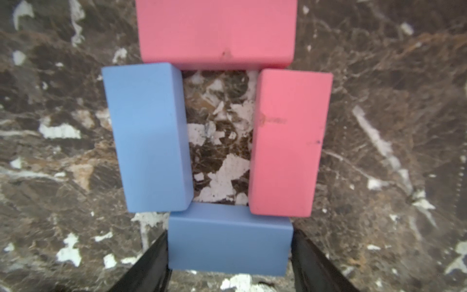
**Question:** Camera distance of the small flat light-blue rectangular block seen at (228, 250)?
**Answer:** About 7.9cm.

**Question:** The small flat light-blue rectangular block seen at (228, 250) is how far from the pink block seen at (289, 144)?
**Answer:** About 5.5cm.

**Question:** Guess how far the dark brown marble tabletop seen at (51, 101) is from the lens.
**Answer:** About 8.2cm.

**Question:** Longest visible extent of the small flat light-blue rectangular block seen at (228, 250)?
**Answer:** About 5.9cm.

